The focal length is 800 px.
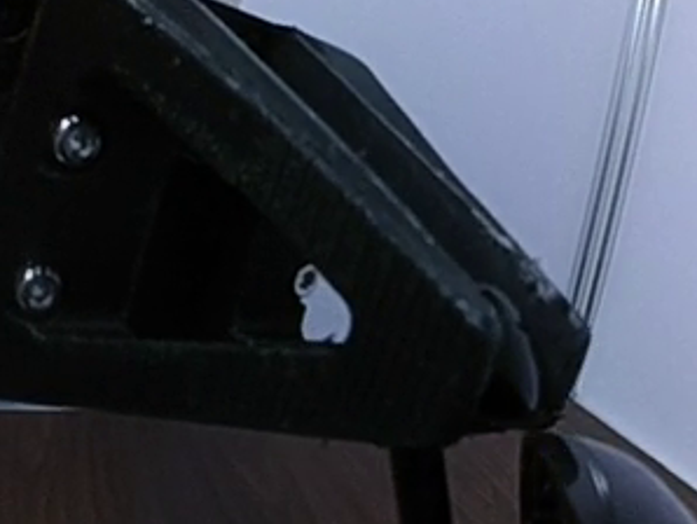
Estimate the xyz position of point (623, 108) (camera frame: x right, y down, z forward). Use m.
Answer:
(0.326, -0.188, 0.903)

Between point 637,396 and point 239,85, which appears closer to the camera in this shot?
point 239,85

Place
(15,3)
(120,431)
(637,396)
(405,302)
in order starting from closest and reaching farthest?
(405,302) → (15,3) → (120,431) → (637,396)

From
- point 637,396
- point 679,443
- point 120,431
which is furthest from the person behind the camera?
point 637,396

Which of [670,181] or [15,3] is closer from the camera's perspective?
[15,3]

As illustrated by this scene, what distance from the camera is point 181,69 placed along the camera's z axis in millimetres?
90

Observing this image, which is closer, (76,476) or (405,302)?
(405,302)

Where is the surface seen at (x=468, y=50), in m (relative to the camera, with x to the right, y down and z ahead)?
(0.126, -0.227, 0.821)

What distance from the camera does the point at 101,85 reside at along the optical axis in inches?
3.89

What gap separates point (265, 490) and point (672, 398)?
469 mm

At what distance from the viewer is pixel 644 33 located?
2.882 ft

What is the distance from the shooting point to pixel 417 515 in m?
0.09

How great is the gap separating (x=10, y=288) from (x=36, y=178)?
1.6 centimetres

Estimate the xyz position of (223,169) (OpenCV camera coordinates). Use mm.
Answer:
(-14, -10, 88)

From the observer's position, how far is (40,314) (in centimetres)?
10.4

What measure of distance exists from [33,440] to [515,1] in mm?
653

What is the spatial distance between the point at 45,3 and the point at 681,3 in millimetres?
896

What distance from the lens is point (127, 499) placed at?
57.6cm

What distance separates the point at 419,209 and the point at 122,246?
4.0 cm

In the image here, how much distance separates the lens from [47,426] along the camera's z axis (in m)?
0.66

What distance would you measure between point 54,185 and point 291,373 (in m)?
0.04

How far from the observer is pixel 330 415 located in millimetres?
83

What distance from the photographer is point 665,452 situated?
0.82 meters
